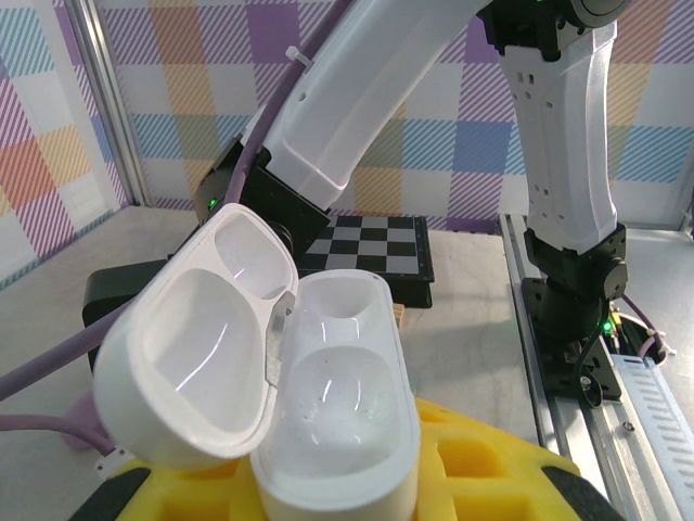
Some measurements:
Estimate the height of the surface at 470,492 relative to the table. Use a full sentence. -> Relative to the table, the height of the surface at 470,492 is 28.5 cm.
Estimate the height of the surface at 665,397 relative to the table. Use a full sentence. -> The surface at 665,397 is 0.0 cm above the table.
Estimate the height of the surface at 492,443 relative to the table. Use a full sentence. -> The surface at 492,443 is 28.0 cm above the table.
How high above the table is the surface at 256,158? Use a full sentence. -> Relative to the table, the height of the surface at 256,158 is 26.7 cm.
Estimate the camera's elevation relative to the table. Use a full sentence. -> The camera is 34.1 cm above the table.
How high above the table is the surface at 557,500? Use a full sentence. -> Relative to the table, the height of the surface at 557,500 is 28.5 cm.
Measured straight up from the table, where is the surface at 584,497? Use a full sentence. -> The surface at 584,497 is 28.4 cm above the table.
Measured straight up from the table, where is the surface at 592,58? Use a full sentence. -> Relative to the table, the height of the surface at 592,58 is 30.3 cm.
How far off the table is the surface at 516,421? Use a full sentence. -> Relative to the table, the height of the surface at 516,421 is 0.0 cm.
